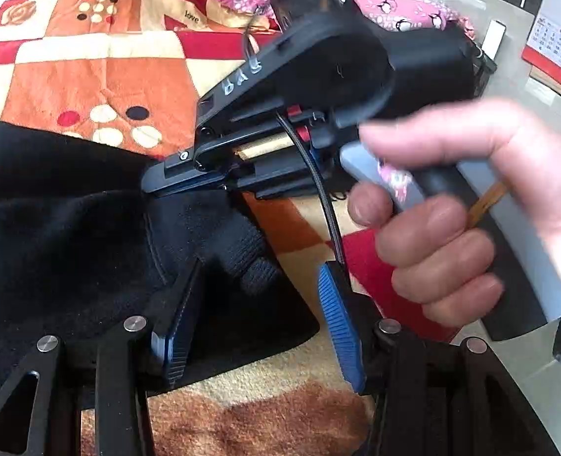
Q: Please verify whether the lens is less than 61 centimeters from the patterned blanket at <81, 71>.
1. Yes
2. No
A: 1.
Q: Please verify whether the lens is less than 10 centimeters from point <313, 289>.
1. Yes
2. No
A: 2.
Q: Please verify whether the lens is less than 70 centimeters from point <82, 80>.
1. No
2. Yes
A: 2.
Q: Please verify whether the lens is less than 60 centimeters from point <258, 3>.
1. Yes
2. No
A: 2.
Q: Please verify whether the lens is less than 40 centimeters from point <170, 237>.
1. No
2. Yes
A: 2.
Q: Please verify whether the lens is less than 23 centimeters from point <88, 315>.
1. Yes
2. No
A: 1.
